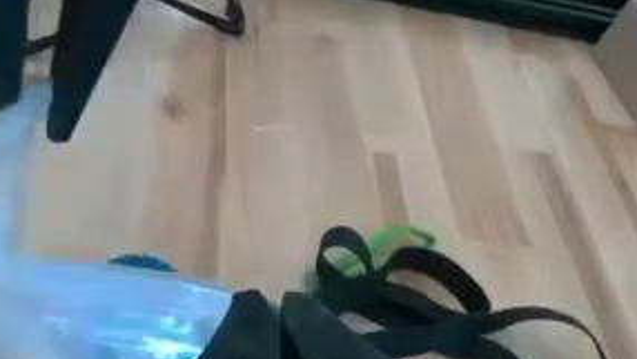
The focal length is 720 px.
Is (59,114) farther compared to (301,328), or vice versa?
(59,114)

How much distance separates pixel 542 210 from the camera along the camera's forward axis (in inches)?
17.50

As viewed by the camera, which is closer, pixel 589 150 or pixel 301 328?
pixel 301 328

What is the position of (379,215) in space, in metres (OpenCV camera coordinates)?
(0.031, 0.020, 0.401)

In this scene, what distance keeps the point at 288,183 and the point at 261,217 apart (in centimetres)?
3.1

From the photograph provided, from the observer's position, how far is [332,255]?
1.164 ft

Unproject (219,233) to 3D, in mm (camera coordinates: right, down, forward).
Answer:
(-50, 26, 355)

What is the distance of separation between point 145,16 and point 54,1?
0.057 meters

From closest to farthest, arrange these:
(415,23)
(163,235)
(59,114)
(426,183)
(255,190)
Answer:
(59,114)
(163,235)
(255,190)
(426,183)
(415,23)

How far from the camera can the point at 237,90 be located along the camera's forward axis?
1.417ft

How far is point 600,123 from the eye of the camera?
52.5 centimetres

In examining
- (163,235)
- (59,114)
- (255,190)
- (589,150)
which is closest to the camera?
(59,114)

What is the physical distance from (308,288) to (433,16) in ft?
0.930

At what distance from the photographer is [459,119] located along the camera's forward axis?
0.482 m

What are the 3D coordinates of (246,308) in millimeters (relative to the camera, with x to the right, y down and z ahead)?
(-10, 17, 96)

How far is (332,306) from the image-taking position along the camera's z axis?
1.100ft

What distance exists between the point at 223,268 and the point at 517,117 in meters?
0.251

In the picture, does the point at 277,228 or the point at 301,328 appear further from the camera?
the point at 277,228

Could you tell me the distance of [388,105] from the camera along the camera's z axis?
468 mm

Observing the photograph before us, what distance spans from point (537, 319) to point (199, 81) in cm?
22.5

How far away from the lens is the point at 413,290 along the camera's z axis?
1.185 ft

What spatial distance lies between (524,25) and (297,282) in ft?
1.072

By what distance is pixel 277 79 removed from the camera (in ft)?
1.479
